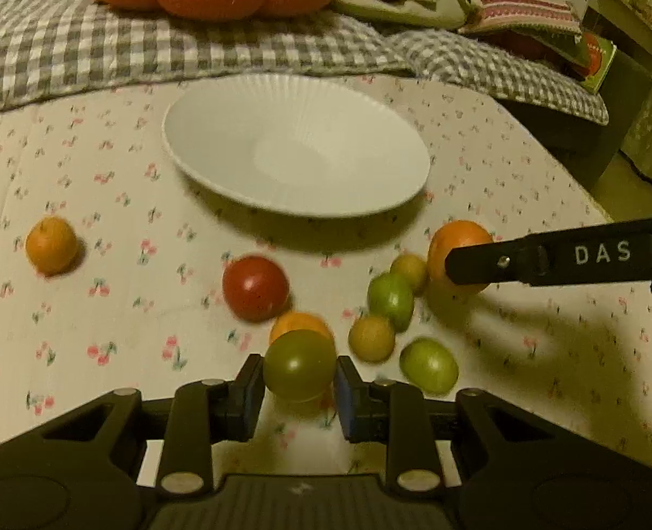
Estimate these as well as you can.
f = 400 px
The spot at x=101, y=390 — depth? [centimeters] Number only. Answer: 17.7
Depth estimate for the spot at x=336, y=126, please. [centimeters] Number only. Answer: 35.8
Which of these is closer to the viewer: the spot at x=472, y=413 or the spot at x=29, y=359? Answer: spot at x=472, y=413
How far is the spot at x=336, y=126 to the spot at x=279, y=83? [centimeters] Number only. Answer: 7.3
